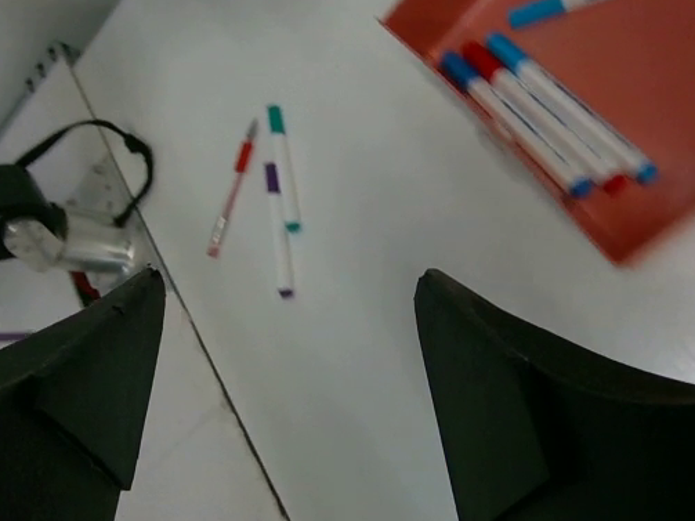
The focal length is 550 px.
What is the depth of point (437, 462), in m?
0.37
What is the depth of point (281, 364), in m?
0.46
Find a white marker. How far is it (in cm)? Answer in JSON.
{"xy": [561, 167], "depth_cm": 28.7}
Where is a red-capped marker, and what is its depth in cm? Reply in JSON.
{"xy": [604, 167], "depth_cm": 27.5}
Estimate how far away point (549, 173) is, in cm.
29.2
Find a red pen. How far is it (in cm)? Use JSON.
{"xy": [245, 152], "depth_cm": 52.0}
